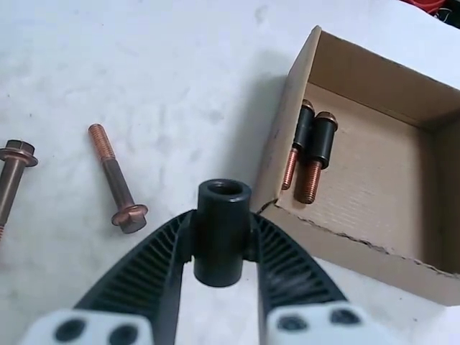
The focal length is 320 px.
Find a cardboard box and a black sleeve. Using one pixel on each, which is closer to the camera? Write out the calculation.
Cardboard box: at (359, 68), depth ≈ 25.8 cm
Black sleeve: at (223, 241), depth ≈ 11.7 cm
Comparison: 11.7 < 25.8
Closer to the camera: black sleeve
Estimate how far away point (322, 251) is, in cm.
20.1
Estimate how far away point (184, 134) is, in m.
0.238
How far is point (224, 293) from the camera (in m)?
0.191
